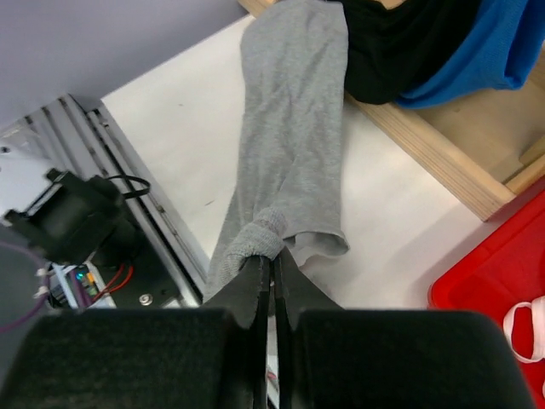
Operator: How far is point (278, 142) from where the picture was taken?
[1] 0.815 m [2] 0.447 m
Robot: 2
Operator: Please give distance of point (345, 192) from point (414, 70).
[1] 0.263 m [2] 0.162 m [3] 0.426 m [4] 0.691 m
Robot: 2
Operator: Point (414, 70) is how far from the camera?
[1] 0.715 m [2] 0.337 m
Robot: 2
